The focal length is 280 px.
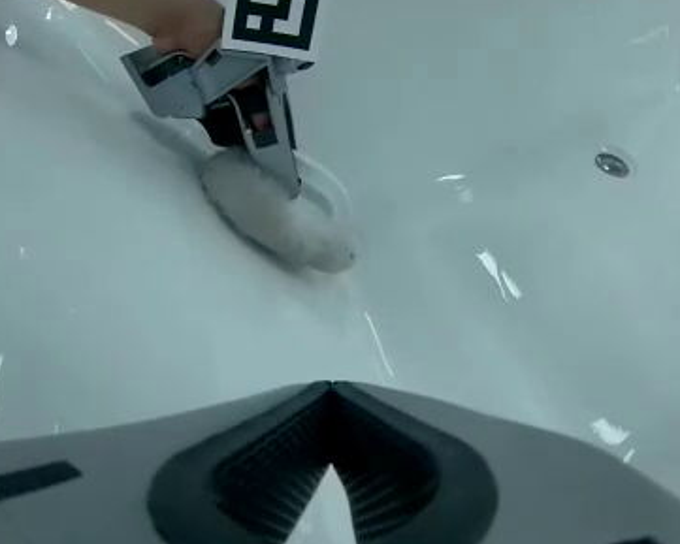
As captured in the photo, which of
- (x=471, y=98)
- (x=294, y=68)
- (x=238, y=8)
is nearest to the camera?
(x=238, y=8)

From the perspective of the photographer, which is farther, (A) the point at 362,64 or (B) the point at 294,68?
(A) the point at 362,64

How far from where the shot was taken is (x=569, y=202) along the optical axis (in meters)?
0.348

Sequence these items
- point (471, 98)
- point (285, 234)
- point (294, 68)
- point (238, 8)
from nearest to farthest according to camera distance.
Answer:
point (238, 8)
point (294, 68)
point (285, 234)
point (471, 98)

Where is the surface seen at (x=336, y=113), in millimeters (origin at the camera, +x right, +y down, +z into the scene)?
(-4, -192, 314)

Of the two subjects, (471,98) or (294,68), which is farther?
(471,98)

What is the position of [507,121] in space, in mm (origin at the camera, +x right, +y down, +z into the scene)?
(252, -219, 353)

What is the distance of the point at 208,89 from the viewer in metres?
0.166

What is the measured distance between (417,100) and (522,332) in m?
0.307

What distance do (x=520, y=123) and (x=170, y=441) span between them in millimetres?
510

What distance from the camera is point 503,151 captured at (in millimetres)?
379

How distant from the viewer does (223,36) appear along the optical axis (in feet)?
0.452

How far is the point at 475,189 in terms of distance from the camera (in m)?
0.393

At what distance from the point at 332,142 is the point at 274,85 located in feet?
0.536

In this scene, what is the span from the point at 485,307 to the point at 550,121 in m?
0.334

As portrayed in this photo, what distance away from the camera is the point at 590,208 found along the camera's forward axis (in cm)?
33.4

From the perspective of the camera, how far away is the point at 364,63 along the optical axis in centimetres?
27.9

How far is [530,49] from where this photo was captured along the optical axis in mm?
288

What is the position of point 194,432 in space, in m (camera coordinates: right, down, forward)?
(-0.038, 0.043, 0.066)

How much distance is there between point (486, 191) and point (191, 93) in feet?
1.308

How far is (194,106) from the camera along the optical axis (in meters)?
0.186

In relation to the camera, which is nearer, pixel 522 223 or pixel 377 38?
pixel 377 38

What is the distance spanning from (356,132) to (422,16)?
166 millimetres
